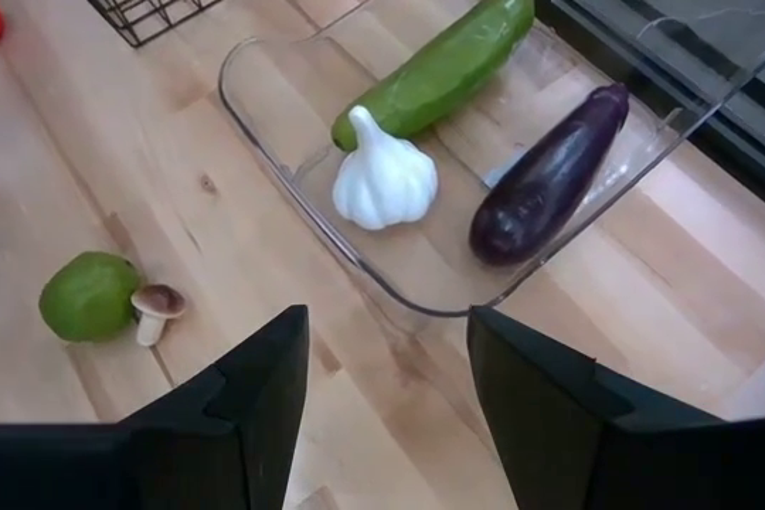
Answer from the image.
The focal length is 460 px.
**Tell me whether the garlic at (384, 186) is above or below the gripper axis in the wrist view, and how far. Report lengths in cm.**
0.2 cm up

**how much further does the gripper need to advance to be level with the eggplant
Report lengths in cm.**
roughly 14.9 cm

**how far left right up down to get on the cucumber at (435, 82)
Report lengths in cm.**
3.7 cm to the right, 5.5 cm up

**Hey, is the small mushroom within 50 cm of your fingertips right now?**
yes

**Going 10 cm along the direction the fingers point: short of the cucumber at (435, 82) still?**
yes

